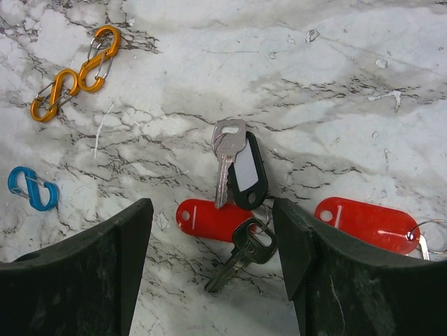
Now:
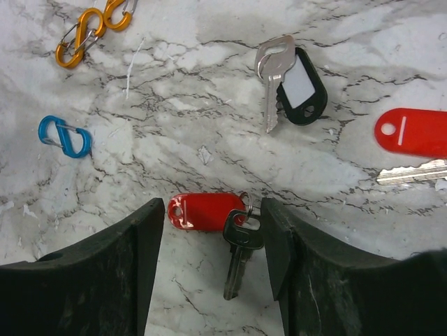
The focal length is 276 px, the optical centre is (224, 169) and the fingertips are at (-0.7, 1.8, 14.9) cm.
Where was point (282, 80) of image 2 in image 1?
[233, 161]
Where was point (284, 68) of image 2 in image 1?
[236, 150]
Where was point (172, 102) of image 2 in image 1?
[135, 166]
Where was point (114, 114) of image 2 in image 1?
[82, 171]
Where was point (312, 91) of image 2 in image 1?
[256, 179]
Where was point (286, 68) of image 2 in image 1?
[237, 149]
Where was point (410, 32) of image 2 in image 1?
[348, 127]
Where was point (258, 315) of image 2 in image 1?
out of view
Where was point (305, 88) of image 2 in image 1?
[251, 174]
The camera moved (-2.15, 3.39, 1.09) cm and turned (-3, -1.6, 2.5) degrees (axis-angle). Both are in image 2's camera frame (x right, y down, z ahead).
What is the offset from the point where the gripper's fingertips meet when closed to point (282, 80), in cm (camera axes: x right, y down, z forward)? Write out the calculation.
Same point in image 1: (233, 161)
Lens distortion: small
Without the rotation = (233, 161) rotated by (3, 1.6, -2.5) degrees = (240, 146)
Shift in y = 146 - 80 = 66 px
Pixels from centre = 146 - 169 = -23 px
Depth = (focal length · move down - pixels from centre · move ahead) / shift = (276 · 3.39 - (-23) · 1.09) / 66 = (935.64 - (-25.07)) / 66 = 960.71 / 66 = 14.6 cm
Right of the camera = (x - centre x) · depth / focal length = (282 - 224) · 14.6 / 276 = 3.1 cm
Down from the camera = (y - centre y) · depth / focal length = (80 - 169) · 14.6 / 276 = -4.7 cm
From the fingertips = (right, down, depth) - fingertips = (3.1, -4.7, 14.6) - (-0.7, 1.8, 14.9) = (3.8, -6.5, -0.3) cm
If I closed now, would that point be between the fingertips? no
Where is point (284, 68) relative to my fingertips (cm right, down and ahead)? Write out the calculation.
Same point in image 1: (236, 150)
Lens distortion: small
Without the rotation = (236, 150) rotated by (3, 1.6, -2.5) degrees = (243, 135)
Shift in y = 135 - 68 = 67 px
Pixels from centre = 135 - 169 = -34 px
Depth = (focal length · move down - pixels from centre · move ahead) / shift = (276 · 3.39 - (-34) · 1.09) / 67 = (935.64 - (-37.06)) / 67 = 972.7 / 67 = 14.5 cm
Right of the camera = (x - centre x) · depth / focal length = (284 - 224) · 14.5 / 276 = 3.2 cm
Down from the camera = (y - centre y) · depth / focal length = (68 - 169) · 14.5 / 276 = -5.3 cm
From the fingertips = (right, down, depth) - fingertips = (3.2, -5.3, 14.5) - (-0.7, 1.8, 14.9) = (3.9, -7.1, -0.4) cm
If I closed now, would that point be between the fingertips? no
